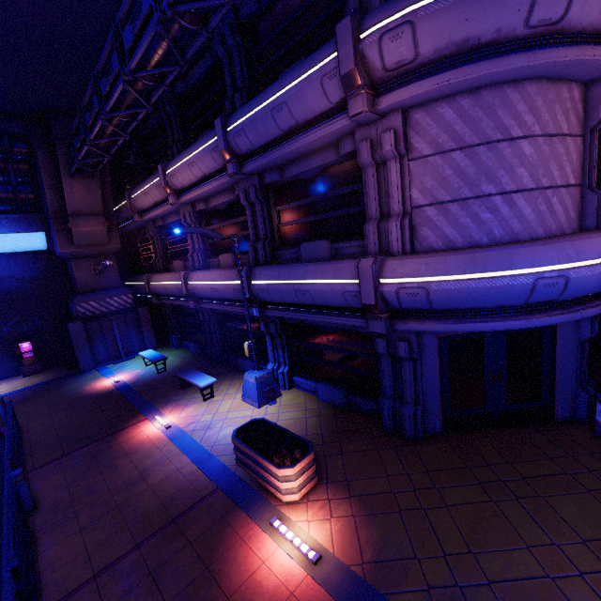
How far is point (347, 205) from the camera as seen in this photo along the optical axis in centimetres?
819

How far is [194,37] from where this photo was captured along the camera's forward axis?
10.4 m

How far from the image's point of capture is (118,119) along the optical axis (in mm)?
10078

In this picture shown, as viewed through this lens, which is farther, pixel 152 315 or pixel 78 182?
pixel 152 315

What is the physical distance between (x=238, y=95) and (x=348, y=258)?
6.43m

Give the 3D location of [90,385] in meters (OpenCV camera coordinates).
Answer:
(-9.99, 4.04, 14.30)

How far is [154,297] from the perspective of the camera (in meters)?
17.4

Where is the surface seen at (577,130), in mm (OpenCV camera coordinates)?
(5777, -3560, 6277)

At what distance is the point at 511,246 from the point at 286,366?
7.91m

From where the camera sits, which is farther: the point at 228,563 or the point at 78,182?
the point at 78,182

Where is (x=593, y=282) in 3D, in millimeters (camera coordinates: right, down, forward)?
(5417, -338, 5547)

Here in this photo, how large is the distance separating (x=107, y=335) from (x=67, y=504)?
1174 centimetres

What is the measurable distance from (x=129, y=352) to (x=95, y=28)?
48.6ft

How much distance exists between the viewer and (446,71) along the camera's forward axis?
5383 millimetres

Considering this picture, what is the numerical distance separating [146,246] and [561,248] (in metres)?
20.7

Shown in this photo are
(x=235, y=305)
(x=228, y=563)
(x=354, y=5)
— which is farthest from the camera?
(x=235, y=305)

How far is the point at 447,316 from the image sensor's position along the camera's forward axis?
6375 millimetres

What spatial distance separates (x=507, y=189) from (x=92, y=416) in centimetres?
1453

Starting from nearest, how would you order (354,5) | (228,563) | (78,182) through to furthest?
(228,563) → (354,5) → (78,182)

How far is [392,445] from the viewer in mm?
7555

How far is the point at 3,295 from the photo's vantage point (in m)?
16.8

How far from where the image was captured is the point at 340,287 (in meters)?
7.32

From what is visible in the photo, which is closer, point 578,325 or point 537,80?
point 537,80
